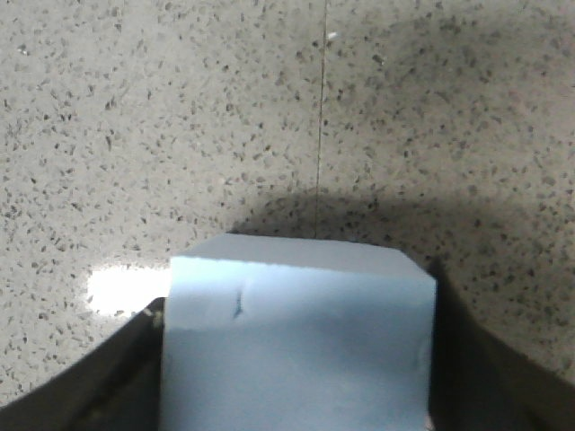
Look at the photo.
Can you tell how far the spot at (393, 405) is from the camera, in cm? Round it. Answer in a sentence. The camera is separated from the spot at (393, 405) by 9 cm.
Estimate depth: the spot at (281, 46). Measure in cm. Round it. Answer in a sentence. The spot at (281, 46) appears at a camera distance of 15 cm.
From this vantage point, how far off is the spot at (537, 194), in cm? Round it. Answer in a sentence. The depth of the spot at (537, 194) is 15 cm.
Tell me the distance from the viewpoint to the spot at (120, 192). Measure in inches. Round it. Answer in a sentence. The distance between the lens and the spot at (120, 192) is 6 in.
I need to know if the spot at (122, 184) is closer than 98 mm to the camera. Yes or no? No
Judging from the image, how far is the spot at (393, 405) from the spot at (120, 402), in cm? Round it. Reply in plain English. Straight-line distance, the spot at (393, 405) to the spot at (120, 402): 6 cm.
